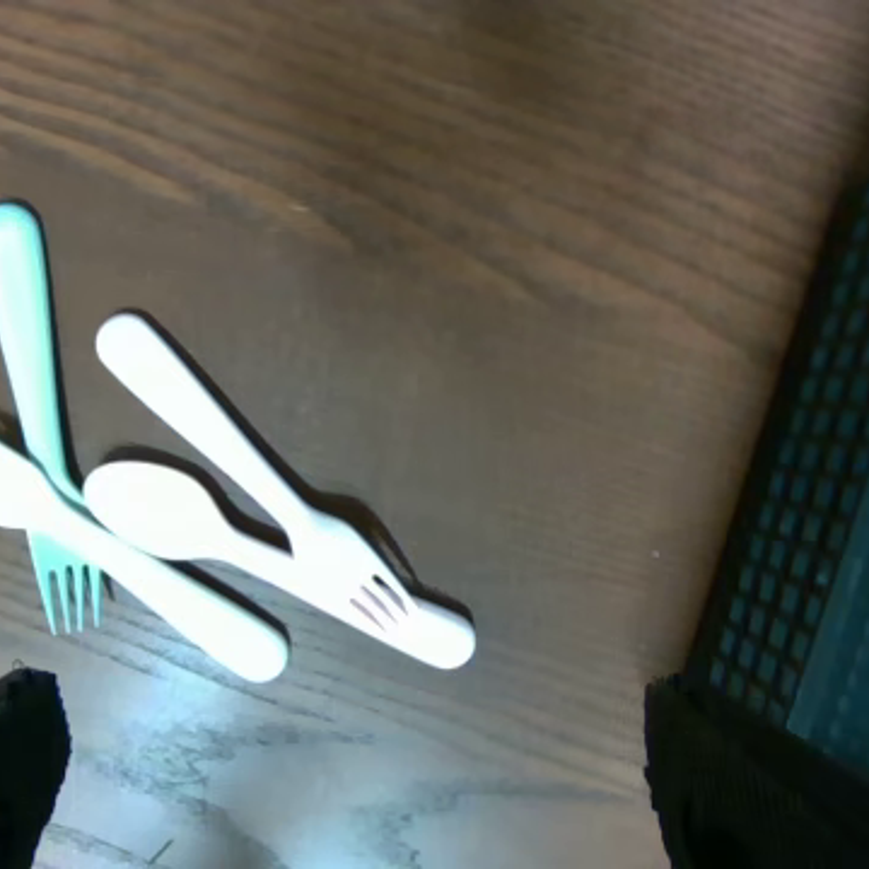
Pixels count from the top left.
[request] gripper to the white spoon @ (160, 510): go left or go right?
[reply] left
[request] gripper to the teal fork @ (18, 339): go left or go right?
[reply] left
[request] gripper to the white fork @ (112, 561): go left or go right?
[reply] left
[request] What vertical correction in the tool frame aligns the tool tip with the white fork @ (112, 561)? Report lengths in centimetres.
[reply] 10.0cm down
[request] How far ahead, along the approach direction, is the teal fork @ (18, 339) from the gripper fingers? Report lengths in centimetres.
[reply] 20.8cm
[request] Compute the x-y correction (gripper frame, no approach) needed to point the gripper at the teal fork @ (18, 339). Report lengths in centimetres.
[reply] 12.3cm to the left, 2.4cm down
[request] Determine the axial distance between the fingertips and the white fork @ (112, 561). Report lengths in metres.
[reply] 0.174m
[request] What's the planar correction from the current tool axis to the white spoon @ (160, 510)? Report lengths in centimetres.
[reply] 6.9cm to the left, 8.2cm down
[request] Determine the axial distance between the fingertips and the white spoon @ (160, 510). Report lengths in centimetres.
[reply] 18.1cm
